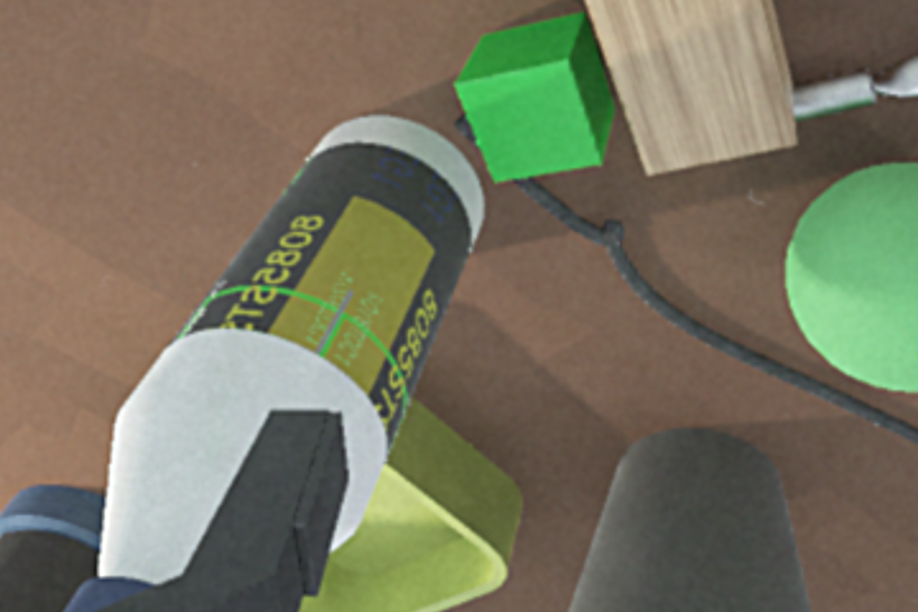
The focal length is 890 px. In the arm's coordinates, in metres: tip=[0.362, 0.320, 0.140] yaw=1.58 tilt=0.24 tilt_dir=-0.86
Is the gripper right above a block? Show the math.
Block: pixel (687, 19)
Going straight down, the gripper lands at: (742, 80)
Error right in the image ≈ -0.014 m
Error up in the image ≈ 0.013 m
Image right, in the arm's axes = (cos(yaw), sin(yaw)) = (cos(1.58), sin(1.58)) = (-0.009, 1.000)
Image up, in the arm's axes = (-sin(yaw), cos(yaw)) = (-1.000, -0.009)
Move = error right × image right + error up × image up = -0.014 × (-0.009, 1.000) + 0.013 × (-1.000, -0.009) = (-0.013, -0.014) m
New position = tip + move = (0.362, 0.320) + (-0.013, -0.014) = (0.349, 0.306) m
Distance to move = √((-0.013)² + (-0.014)²) = 0.019 m
Lined up (within 0.02 m)? 0.019 < 0.02, so yes
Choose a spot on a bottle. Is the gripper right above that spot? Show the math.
Bottle: pixel (294, 340)
Going straight down, the gripper lands at: (742, 80)
Error right in the image ≈ -0.087 m
Error up in the image ≈ -0.041 m
Image right, in the arm's axes = (cos(yaw), sin(yaw)) = (cos(1.58), sin(1.58)) = (-0.009, 1.000)
Image up, in the arm's axes = (-sin(yaw), cos(yaw)) = (-1.000, -0.009)
Move = error right × image right + error up × image up = -0.087 × (-0.009, 1.000) + (-0.041) × (-1.000, -0.009) = (0.042, -0.087) m
New position = tip + move = (0.362, 0.320) + (0.042, -0.087) = (0.404, 0.233) m
Distance to move = √(0.042² + (-0.087)²) = 0.097 m
Lined up (within 0.02 m)? 0.097 ≥ 0.02, so no
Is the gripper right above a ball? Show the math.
Ball: pixel (909, 276)
Going straight down, the gripper lands at: (742, 80)
Error right in the image ≈ 0.041 m
Error up in the image ≈ -0.036 m
Image right, in the arm's axes = (cos(yaw), sin(yaw)) = (cos(1.58), sin(1.58)) = (-0.009, 1.000)
Image up, in the arm's axes = (-sin(yaw), cos(yaw)) = (-1.000, -0.009)
Move = error right × image right + error up × image up = 0.041 × (-0.009, 1.000) + (-0.036) × (-1.000, -0.009) = (0.036, 0.041) m
New position = tip + move = (0.362, 0.320) + (0.036, 0.041) = (0.398, 0.361) m
Distance to move = √(0.036² + 0.041²) = 0.055 m
Lined up (within 0.02 m)? 0.055 ≥ 0.02, so no
